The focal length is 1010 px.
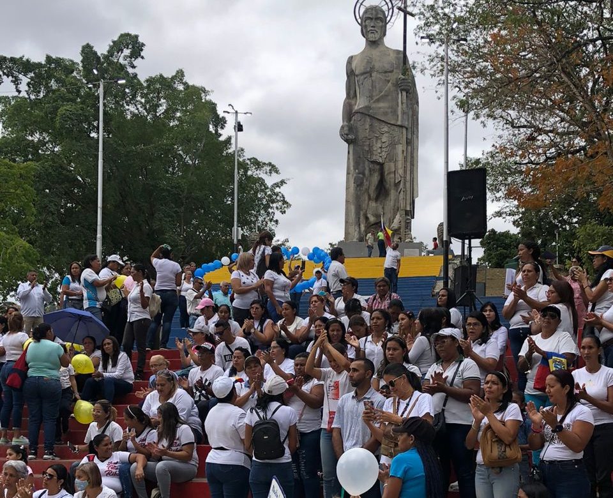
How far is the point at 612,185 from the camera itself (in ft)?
59.2

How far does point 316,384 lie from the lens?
33.9 feet

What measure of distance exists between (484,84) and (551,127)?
9.03 feet

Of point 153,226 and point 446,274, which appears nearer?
point 446,274

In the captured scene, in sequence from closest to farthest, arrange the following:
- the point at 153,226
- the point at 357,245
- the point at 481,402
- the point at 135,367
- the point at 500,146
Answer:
the point at 481,402
the point at 135,367
the point at 500,146
the point at 357,245
the point at 153,226

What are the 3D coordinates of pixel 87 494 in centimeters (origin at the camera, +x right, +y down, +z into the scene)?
(-211, 236, 969)

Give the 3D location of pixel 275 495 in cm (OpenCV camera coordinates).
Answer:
(-23, 181, 742)

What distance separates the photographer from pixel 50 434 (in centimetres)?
1253

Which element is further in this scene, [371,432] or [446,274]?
[446,274]

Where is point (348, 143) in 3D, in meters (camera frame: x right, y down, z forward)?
(1.41, -3.55, 34.12)

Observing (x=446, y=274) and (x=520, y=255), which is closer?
(x=520, y=255)

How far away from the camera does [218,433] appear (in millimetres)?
9719

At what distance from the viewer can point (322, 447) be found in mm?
9812

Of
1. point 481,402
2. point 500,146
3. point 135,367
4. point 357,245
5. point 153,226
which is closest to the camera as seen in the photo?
point 481,402

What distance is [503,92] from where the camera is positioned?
19578 millimetres

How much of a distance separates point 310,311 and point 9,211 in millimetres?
25178

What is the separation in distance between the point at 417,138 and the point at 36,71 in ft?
58.5

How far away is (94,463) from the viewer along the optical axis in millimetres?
9867

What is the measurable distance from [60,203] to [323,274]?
2419cm

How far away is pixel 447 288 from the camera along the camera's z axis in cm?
1247

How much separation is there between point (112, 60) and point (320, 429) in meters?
35.8

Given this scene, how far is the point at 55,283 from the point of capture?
40.6m

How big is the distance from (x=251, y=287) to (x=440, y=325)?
14.9 ft
